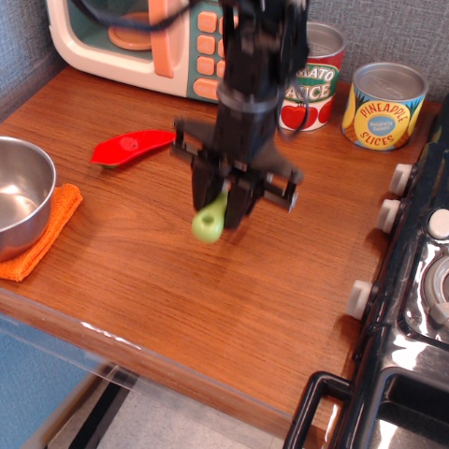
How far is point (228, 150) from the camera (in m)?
0.39
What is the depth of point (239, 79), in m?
0.35
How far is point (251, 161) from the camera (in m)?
0.38
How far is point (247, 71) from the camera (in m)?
0.34
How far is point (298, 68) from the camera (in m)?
0.35
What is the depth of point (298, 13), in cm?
31.4
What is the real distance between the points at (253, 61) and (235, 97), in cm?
2.8
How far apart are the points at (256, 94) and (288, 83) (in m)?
0.02
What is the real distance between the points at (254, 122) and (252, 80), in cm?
2.8
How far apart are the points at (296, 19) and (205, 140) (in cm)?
11.0
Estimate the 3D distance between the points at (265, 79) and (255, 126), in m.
0.03
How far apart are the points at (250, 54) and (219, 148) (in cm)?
7.4
